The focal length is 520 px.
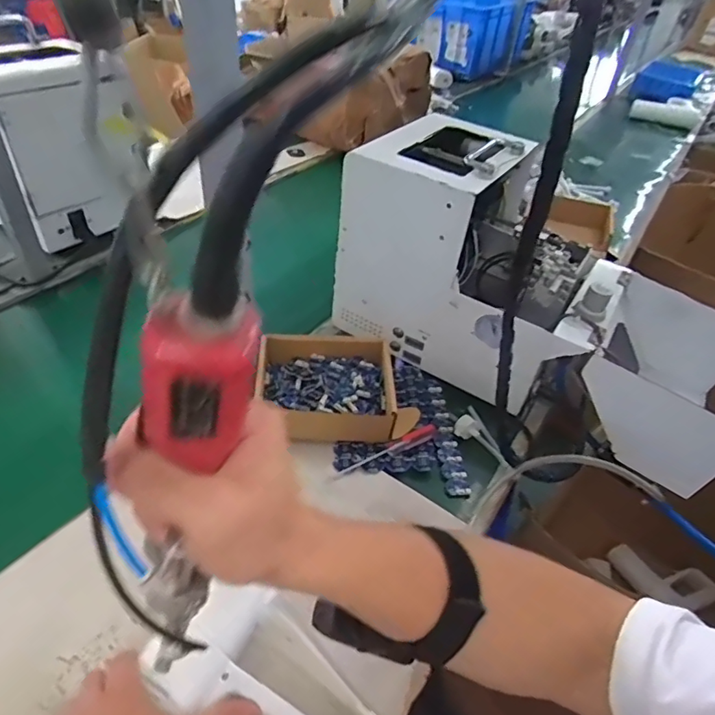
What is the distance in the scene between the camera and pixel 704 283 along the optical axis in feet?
3.958

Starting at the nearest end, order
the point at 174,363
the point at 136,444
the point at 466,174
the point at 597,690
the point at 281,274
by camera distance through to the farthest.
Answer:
the point at 174,363, the point at 136,444, the point at 597,690, the point at 466,174, the point at 281,274

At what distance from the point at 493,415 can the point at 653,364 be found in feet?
1.006

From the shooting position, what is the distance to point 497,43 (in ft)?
5.328

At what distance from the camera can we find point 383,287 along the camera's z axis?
662mm

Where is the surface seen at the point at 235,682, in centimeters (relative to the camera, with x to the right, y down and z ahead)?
(-9.3, 24.7, 39.1)

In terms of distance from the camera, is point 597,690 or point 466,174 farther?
point 466,174

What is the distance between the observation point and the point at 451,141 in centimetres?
67.3

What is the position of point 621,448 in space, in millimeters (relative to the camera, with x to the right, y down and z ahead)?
(311, 107, 607)

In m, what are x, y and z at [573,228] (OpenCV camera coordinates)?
(0.445, -0.266, 1.061)

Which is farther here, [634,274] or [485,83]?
[485,83]

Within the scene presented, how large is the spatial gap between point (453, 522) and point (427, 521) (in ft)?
0.092

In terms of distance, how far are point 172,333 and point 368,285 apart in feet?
1.691

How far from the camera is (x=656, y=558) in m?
1.260

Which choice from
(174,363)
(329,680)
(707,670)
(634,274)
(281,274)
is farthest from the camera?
(281,274)

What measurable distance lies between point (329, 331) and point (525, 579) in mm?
497

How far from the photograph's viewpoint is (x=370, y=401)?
625 millimetres

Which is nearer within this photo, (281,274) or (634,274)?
(634,274)

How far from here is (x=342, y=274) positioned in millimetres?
691

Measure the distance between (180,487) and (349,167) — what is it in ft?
1.547

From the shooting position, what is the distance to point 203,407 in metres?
0.193

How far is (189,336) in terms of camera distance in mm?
175

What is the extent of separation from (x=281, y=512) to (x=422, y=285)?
43.2 centimetres
